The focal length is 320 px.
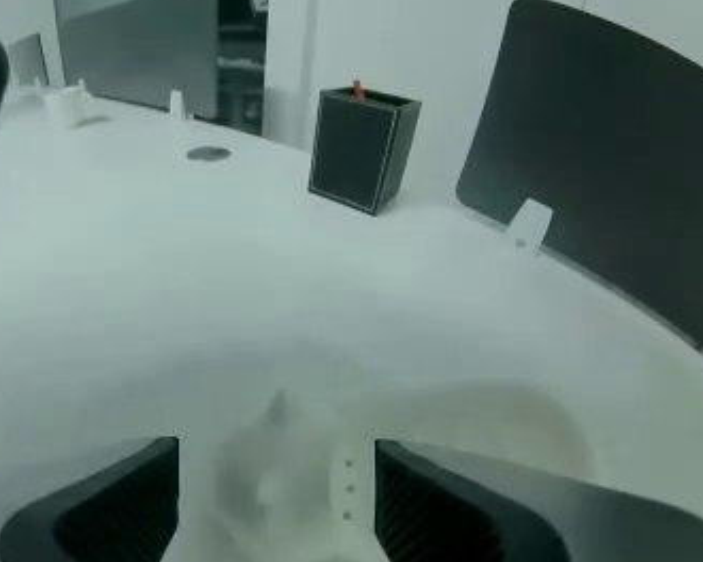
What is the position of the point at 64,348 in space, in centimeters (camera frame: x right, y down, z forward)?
(-18.5, 4.7, 15.7)

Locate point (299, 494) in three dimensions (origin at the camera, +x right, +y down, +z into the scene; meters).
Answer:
(-0.021, 0.104, 0.139)

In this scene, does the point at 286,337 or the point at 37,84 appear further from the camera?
the point at 37,84

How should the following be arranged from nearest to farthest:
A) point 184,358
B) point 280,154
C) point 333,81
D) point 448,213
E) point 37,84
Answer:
point 184,358 < point 448,213 < point 280,154 < point 333,81 < point 37,84

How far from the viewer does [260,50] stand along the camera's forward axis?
0.791 metres

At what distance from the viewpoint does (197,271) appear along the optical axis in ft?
0.776

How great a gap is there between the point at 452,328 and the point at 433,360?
38mm

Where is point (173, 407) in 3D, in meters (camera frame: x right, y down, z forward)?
(-0.096, 0.072, 0.155)

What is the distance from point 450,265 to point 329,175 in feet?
0.515

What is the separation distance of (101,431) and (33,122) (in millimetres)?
838

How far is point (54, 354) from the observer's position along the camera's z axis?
152 millimetres

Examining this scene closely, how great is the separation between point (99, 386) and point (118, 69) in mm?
803

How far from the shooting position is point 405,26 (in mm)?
476

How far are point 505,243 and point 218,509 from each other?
36.5 cm

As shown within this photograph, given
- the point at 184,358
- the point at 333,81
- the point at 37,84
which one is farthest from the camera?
the point at 37,84

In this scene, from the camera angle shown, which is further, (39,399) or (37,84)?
(37,84)

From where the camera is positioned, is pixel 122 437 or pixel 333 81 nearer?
pixel 122 437

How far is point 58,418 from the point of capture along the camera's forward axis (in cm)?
12.7

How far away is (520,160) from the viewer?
32.2 cm

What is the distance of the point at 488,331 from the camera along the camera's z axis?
0.253 m

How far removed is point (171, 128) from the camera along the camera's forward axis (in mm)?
483

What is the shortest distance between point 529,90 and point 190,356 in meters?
0.377

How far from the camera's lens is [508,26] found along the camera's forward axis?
26.0 centimetres
